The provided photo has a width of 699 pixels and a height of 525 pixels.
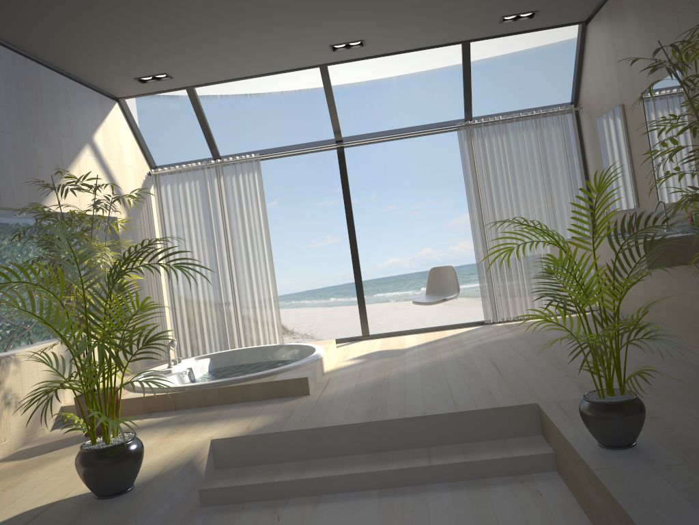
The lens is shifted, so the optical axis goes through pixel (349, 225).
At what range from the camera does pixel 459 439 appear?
331 centimetres

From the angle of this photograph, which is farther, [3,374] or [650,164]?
[650,164]

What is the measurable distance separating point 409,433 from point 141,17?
3256 mm

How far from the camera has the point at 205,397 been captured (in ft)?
14.0

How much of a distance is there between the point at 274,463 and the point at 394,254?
1331 cm

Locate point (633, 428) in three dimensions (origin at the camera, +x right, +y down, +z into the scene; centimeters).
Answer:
(114, 81, 243)

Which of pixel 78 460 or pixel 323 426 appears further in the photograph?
pixel 323 426

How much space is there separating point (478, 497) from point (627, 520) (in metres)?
0.96

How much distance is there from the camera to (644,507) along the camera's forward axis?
1.97 m

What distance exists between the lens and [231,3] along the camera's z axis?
418 centimetres

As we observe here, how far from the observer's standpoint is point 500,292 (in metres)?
6.13

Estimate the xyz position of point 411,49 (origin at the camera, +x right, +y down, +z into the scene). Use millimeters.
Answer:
(591, -1670, 5720)

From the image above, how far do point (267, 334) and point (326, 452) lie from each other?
10.1 ft

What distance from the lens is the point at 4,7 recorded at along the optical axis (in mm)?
3777

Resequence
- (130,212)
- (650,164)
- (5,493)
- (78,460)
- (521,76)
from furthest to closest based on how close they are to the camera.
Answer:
(521,76) → (130,212) → (650,164) → (5,493) → (78,460)

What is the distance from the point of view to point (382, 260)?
54.5ft

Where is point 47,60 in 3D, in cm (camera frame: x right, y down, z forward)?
(-237, -130, 475)

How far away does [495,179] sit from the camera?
20.2 feet

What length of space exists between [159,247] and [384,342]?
103 inches

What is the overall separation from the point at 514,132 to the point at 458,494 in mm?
4129

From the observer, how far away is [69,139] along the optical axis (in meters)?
4.99

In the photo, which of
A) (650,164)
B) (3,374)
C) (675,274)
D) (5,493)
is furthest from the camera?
(650,164)
